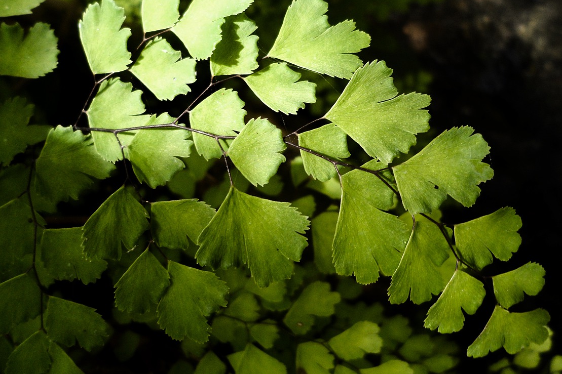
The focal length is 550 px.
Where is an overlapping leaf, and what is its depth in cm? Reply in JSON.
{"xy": [254, 238], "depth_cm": 10.1}
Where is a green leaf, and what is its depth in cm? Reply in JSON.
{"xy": [364, 238], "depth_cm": 10.1}
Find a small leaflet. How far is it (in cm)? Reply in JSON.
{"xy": [380, 113], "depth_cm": 9.9}
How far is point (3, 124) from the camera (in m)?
0.11
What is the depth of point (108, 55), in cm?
10.6
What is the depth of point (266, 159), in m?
0.10
